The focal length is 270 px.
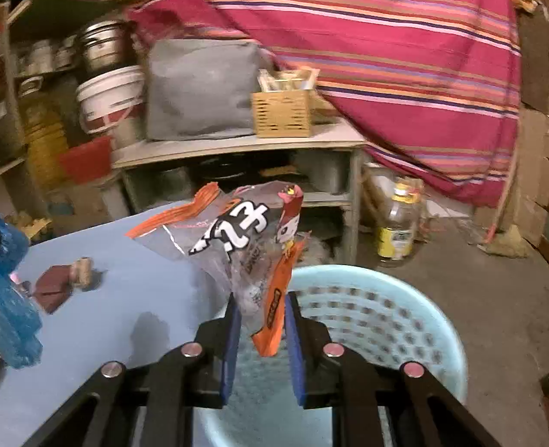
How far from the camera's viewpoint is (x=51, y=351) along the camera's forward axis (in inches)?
8.82

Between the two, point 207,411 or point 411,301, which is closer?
point 207,411

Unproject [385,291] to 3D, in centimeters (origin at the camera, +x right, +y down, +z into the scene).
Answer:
(13.0, 7.8, 28.3)

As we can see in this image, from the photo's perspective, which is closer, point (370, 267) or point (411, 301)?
point (411, 301)

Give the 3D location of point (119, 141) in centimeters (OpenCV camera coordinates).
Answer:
(-61.6, -33.4, 89.4)

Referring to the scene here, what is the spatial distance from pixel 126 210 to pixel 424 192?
4.339ft

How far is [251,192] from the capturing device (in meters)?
0.126

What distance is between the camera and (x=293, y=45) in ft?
2.694

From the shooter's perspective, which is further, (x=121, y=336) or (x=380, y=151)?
(x=380, y=151)

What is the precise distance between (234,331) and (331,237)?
0.951 m

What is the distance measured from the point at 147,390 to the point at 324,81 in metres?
1.032

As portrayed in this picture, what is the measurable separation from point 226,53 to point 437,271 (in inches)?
44.09

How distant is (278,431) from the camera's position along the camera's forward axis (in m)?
0.310

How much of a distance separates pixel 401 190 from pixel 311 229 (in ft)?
1.254

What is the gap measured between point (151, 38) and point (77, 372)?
123.5cm

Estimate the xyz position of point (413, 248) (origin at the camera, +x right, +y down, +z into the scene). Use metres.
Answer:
(0.646, 0.110, 1.108)

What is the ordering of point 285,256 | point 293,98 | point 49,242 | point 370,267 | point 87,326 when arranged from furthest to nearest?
point 370,267 > point 293,98 > point 49,242 > point 87,326 > point 285,256

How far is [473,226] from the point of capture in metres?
1.167

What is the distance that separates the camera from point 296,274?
30.3 centimetres

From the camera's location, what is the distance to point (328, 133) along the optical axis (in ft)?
2.351

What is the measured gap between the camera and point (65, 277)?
32.7cm

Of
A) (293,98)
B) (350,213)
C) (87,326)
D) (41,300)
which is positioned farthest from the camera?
(350,213)

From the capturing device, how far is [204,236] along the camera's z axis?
0.106m
